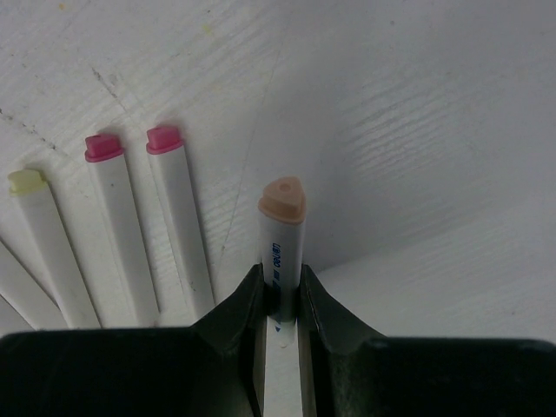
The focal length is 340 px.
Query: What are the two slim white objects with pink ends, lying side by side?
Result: Pens or markers
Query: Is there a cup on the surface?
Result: No, there is no cup in view.
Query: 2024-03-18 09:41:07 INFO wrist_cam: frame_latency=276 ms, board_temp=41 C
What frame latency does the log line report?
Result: The log line reports a frame latency of 276 ms.
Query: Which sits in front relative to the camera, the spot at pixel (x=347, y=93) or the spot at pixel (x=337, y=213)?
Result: The spot at pixel (x=347, y=93) sits closer.
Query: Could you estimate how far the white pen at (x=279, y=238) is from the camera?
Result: About 13.1 cm from the camera.
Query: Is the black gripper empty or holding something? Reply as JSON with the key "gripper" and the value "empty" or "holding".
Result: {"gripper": "holding"}
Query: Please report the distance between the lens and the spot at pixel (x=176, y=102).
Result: Depth: 12.1 cm.
